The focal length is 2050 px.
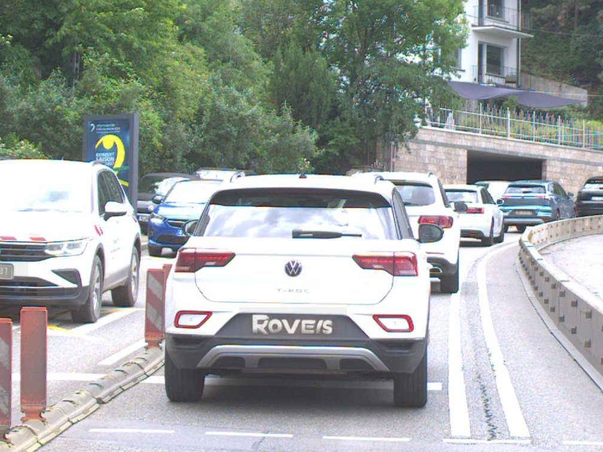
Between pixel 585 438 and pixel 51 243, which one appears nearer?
pixel 585 438

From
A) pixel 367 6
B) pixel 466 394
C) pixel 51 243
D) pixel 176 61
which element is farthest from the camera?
pixel 367 6

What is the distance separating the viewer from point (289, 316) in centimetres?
1270

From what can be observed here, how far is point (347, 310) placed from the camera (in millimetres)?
12718

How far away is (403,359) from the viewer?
12.7 m

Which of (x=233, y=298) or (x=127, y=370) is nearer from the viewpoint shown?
(x=233, y=298)

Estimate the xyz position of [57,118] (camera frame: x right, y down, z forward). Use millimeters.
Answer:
(-5614, -2455, 47219)

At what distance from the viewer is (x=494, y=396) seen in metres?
15.0

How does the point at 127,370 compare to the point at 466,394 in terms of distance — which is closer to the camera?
the point at 466,394

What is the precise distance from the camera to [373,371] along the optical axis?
41.7 feet

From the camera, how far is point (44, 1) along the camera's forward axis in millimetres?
50396

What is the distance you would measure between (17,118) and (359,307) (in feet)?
116

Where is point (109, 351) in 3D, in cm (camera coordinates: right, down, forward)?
(-168, 109, 1803)

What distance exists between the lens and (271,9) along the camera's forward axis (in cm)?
7846

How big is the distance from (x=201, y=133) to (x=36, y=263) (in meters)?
33.4

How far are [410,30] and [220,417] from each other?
62.7m

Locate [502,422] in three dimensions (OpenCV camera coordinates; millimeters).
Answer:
(1310, 1272, 13359)

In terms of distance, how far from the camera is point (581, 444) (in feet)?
40.0

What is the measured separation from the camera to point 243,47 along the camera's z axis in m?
65.1

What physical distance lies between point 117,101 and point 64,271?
28311 millimetres

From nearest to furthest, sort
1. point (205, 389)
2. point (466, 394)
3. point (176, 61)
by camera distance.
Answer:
point (205, 389) < point (466, 394) < point (176, 61)

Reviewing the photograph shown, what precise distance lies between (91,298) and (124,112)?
2768cm

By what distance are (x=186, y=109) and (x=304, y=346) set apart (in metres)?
43.4
